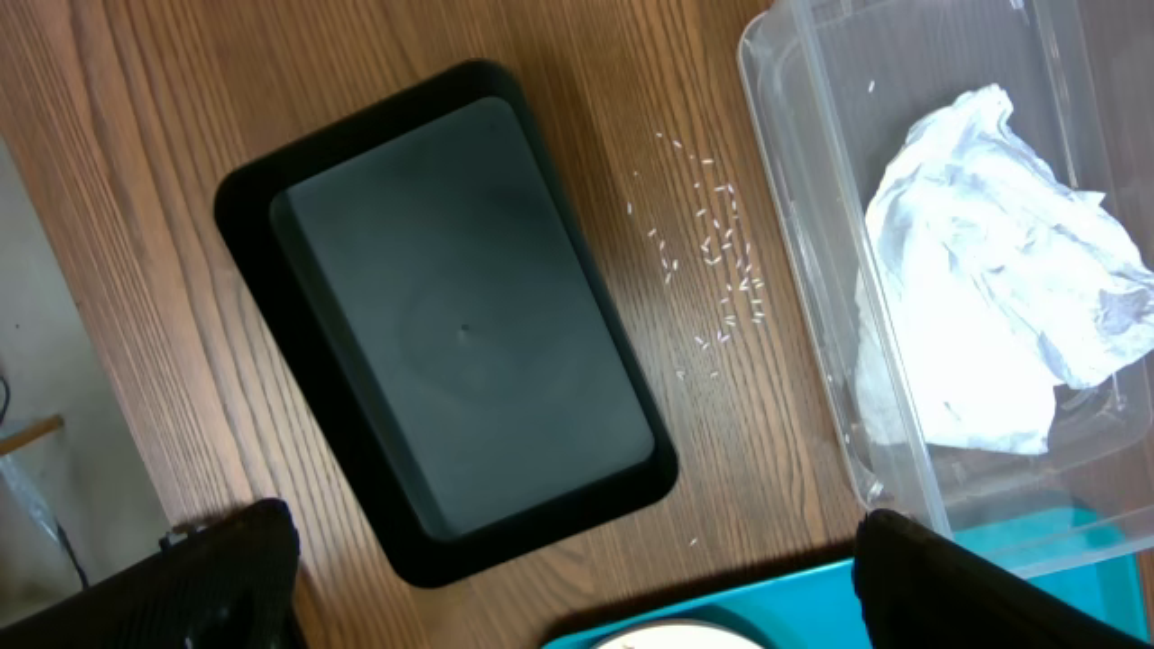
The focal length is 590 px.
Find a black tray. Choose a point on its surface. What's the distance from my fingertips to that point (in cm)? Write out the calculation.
Where the fingertips would meet: pixel (573, 534), depth ≈ 9.5 cm
Black tray: pixel (402, 237), depth ≈ 36.5 cm
Forward = object depth − fingertip depth = 36.5 − 9.5 = 27.0 cm
Right of the fingertips ≈ -10.9 cm
Down from the fingertips ≈ -9.0 cm
Straight-line distance = √(forward² + right² + down²) = √(27.0² + (-10.9)² + (-9.0)²) = 30.5 cm
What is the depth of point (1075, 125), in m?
0.342
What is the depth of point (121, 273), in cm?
37.3
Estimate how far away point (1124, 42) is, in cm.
33.3
